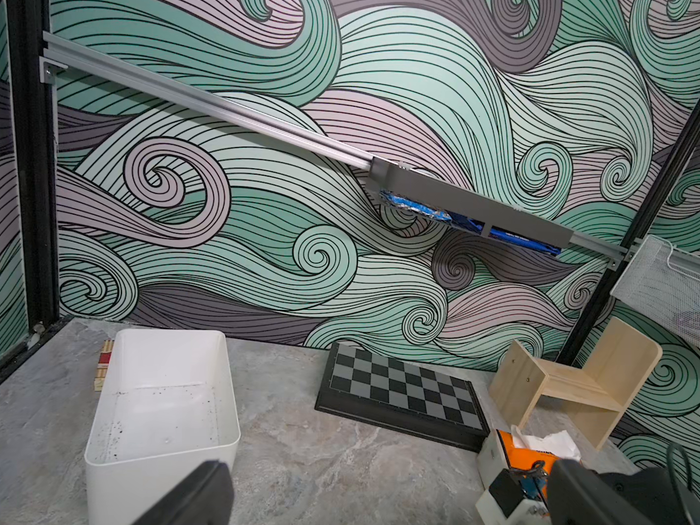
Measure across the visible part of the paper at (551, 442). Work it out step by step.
Physical size: about 10.8 cm
Opposite edges: (513, 437), (576, 446)
Apparent size = sqrt((576 - 513)^2 + (446 - 437)^2) = 64 px
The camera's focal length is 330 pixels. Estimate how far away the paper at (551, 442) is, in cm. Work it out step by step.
Distance from the camera = focal length * physical size / apparent size = 330 * 10.8 / 64 = 55.7 cm
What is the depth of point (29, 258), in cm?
50.7
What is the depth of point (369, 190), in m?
0.577
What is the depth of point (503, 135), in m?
0.685
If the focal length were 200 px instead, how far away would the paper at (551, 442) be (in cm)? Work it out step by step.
Distance from the camera = focal length * physical size / apparent size = 200 * 10.8 / 64 = 33.8 cm
